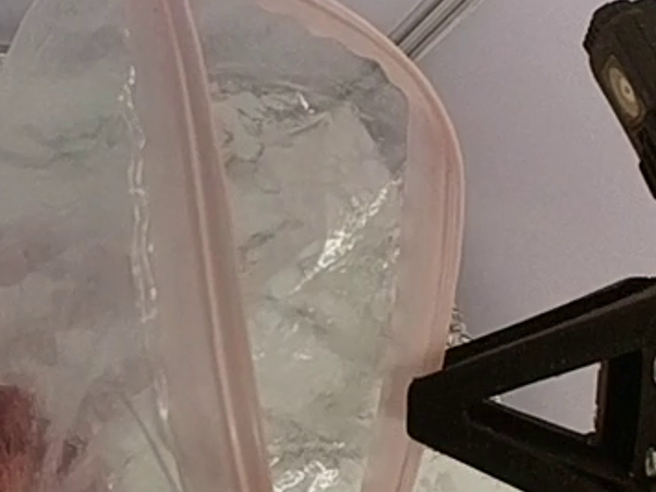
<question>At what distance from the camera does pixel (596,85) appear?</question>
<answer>The distance from the camera to pixel (596,85) is 0.584 meters.</answer>
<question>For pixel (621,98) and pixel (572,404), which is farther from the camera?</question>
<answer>Between pixel (621,98) and pixel (572,404), the more distant from the lens is pixel (572,404).</answer>
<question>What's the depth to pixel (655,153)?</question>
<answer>The distance between the lens and pixel (655,153) is 0.151 meters.</answer>
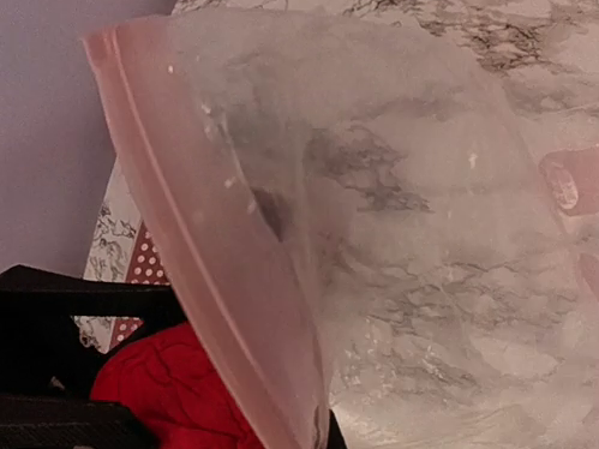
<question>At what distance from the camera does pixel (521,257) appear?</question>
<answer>The distance from the camera to pixel (521,257) is 0.282 meters.</answer>
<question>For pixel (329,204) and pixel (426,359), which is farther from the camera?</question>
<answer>Between pixel (329,204) and pixel (426,359), the more distant from the lens is pixel (329,204).</answer>
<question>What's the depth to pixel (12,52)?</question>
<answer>The distance between the lens and pixel (12,52) is 0.527 meters.</answer>
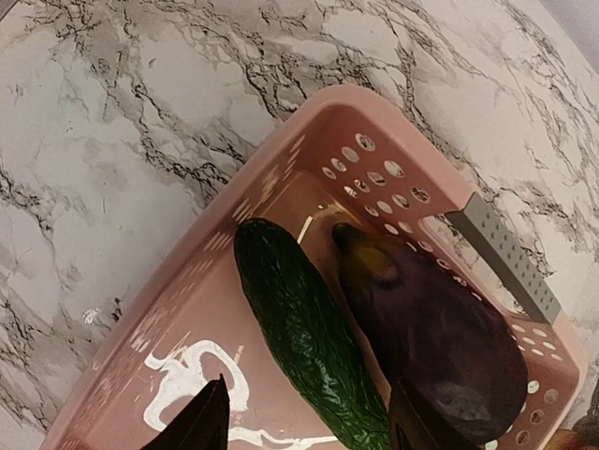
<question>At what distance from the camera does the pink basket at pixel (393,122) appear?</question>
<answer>The distance from the camera to the pink basket at pixel (393,122) is 0.099 meters.</answer>
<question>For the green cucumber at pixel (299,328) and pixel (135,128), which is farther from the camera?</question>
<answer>Between the green cucumber at pixel (299,328) and pixel (135,128), the more distant from the lens is pixel (135,128).</answer>
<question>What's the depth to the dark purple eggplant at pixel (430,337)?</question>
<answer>The distance between the lens and the dark purple eggplant at pixel (430,337) is 0.127 meters.</answer>
